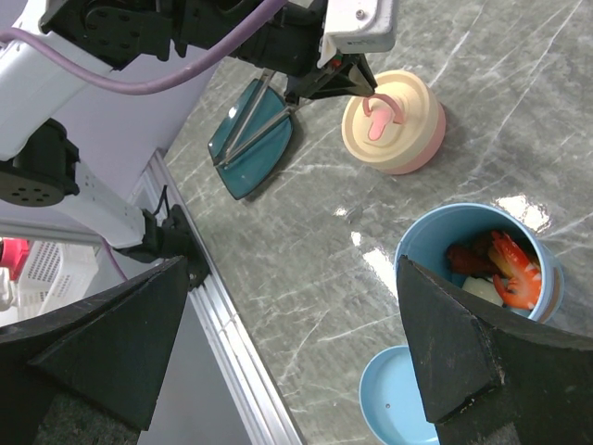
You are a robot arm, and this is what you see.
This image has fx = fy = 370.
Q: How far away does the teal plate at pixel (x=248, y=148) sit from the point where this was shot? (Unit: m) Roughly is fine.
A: I'd estimate 0.65 meters.
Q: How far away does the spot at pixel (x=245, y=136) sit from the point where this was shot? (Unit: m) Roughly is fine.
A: I'd estimate 0.66 meters.
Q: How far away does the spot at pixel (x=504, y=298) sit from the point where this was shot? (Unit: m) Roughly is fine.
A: I'd estimate 0.35 meters.
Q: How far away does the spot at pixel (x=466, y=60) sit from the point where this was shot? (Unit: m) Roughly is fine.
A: I'd estimate 0.45 meters.
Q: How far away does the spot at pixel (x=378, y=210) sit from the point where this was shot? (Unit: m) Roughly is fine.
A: I'd estimate 0.49 meters.
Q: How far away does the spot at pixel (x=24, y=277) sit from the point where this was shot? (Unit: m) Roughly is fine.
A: I'd estimate 1.15 meters.
